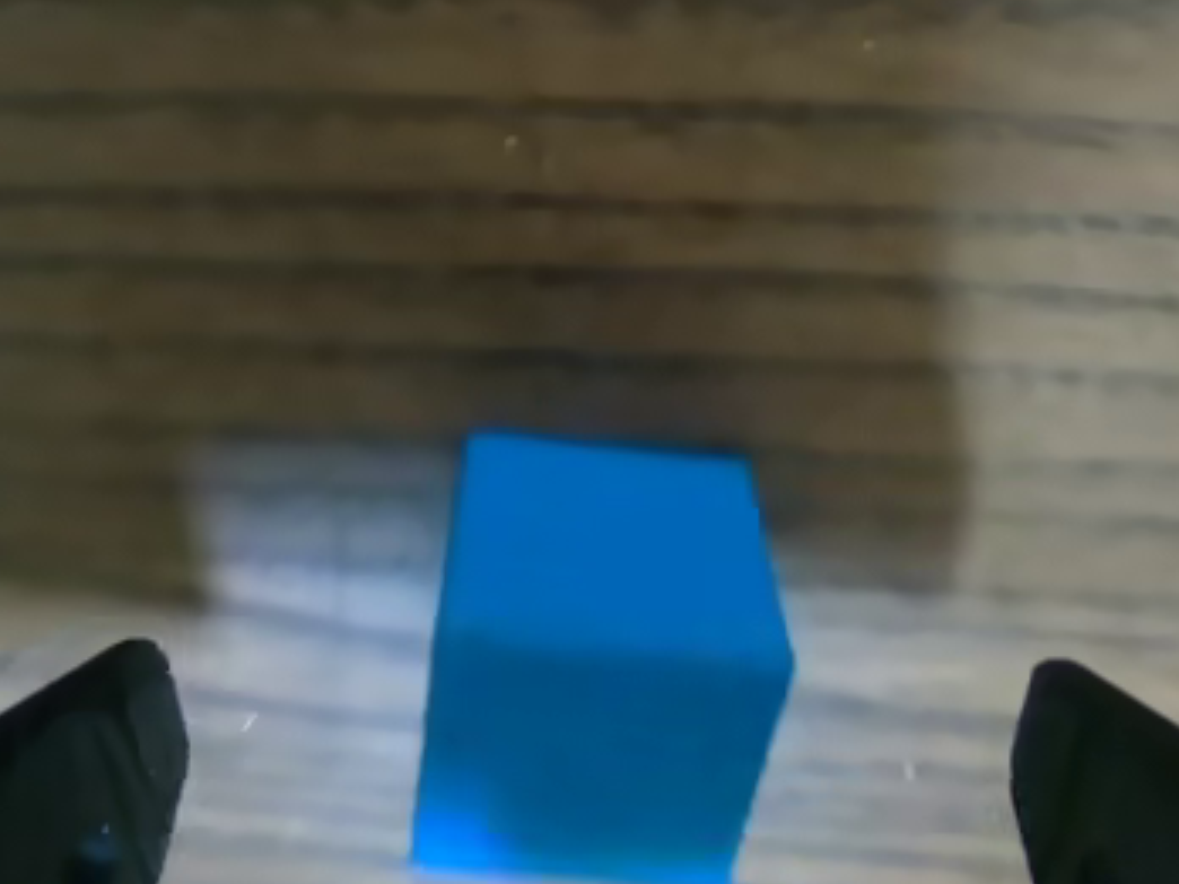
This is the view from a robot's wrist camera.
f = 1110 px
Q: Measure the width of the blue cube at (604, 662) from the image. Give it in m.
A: 0.026
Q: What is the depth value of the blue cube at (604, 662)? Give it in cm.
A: 8.0
